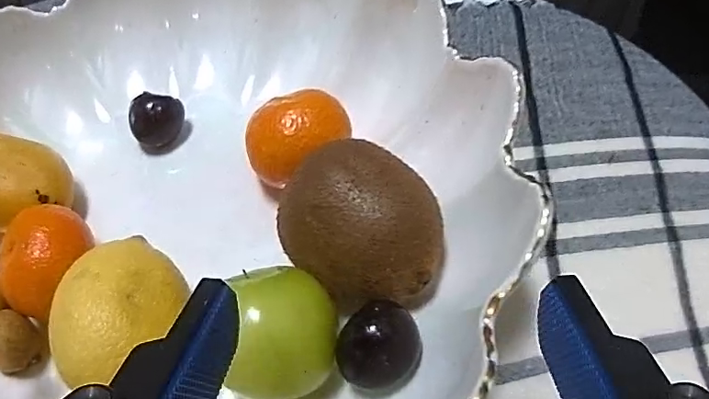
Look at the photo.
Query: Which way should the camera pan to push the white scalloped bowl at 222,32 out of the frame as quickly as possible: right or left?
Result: right
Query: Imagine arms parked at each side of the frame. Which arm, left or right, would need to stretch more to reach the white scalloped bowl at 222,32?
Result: right
